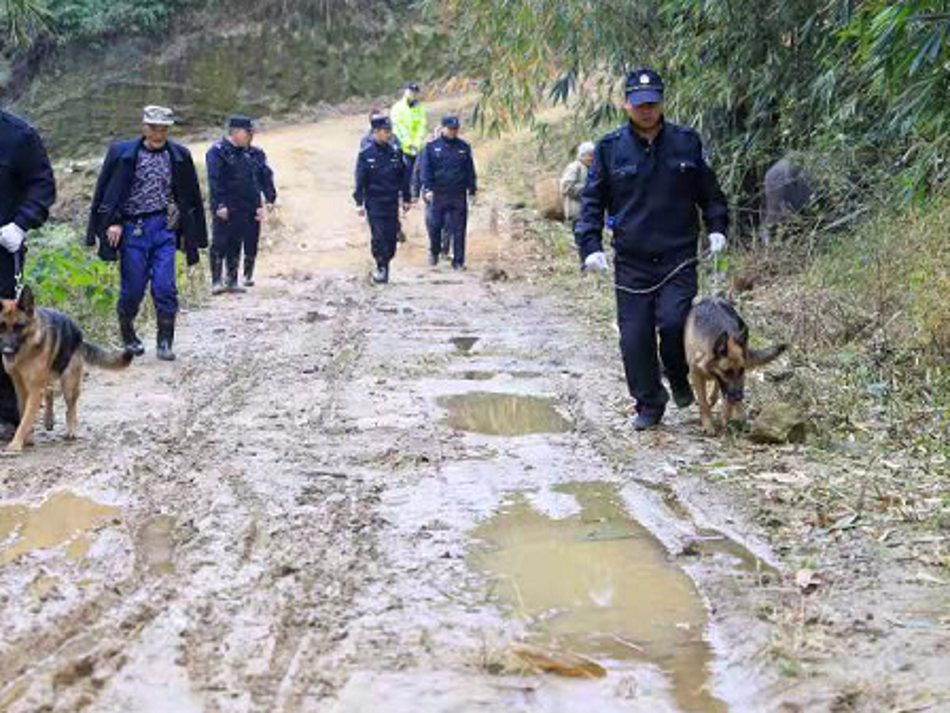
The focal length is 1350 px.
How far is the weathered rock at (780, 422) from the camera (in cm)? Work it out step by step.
Edge pixels: (749, 424), (806, 424)
Physical size ≈ 29.6 cm
Apparent size = 806 - 749 = 57 px
Distance from the camera = focal length · physical size / apparent size = 1350 · 29.6 / 57 = 701.1 cm
